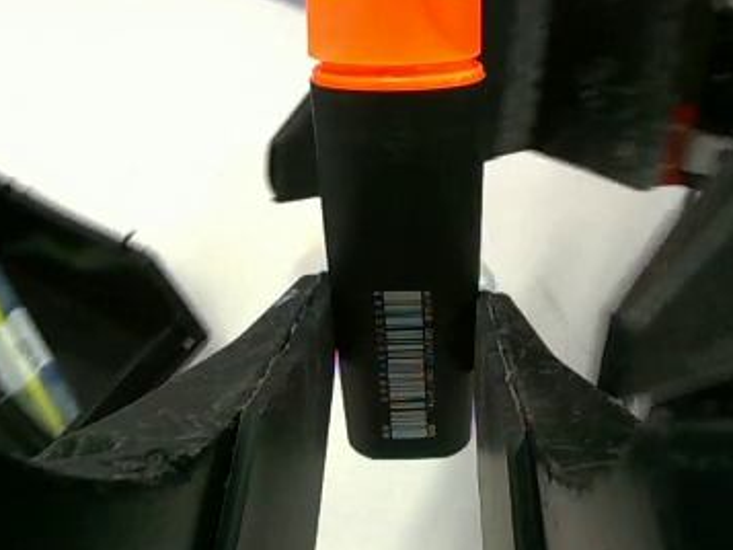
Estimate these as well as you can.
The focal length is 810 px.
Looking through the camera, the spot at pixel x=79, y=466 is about 0.035 m away.
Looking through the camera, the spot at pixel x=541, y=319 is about 0.592 m away.
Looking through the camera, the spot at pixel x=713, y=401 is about 0.540 m away.
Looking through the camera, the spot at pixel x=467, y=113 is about 0.122 m away.
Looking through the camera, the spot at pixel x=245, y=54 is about 0.762 m away.
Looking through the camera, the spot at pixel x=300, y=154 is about 0.162 m away.
